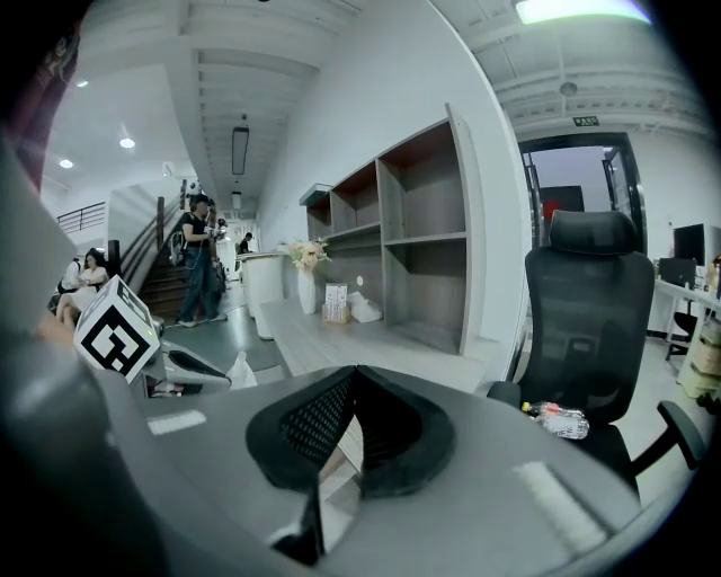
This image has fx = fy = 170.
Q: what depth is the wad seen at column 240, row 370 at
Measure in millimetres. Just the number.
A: 193
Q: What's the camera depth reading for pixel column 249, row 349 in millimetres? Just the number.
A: 1166
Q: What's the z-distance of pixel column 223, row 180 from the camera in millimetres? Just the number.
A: 2685
